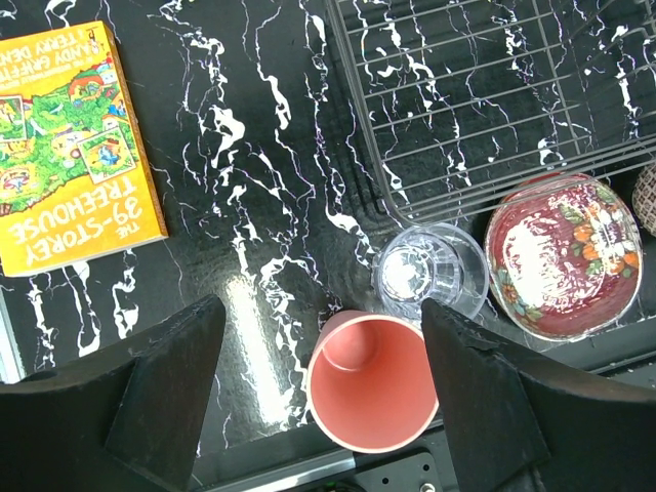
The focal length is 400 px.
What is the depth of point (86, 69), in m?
0.345
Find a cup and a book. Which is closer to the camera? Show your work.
Cup: pixel (372, 399), depth ≈ 30.2 cm
Book: pixel (78, 197), depth ≈ 34.2 cm
Depths: 30.2 < 34.2
Closer: cup
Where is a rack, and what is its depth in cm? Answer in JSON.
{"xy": [482, 96], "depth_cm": 39.2}
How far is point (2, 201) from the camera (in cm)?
33.6
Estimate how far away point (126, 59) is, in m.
0.370
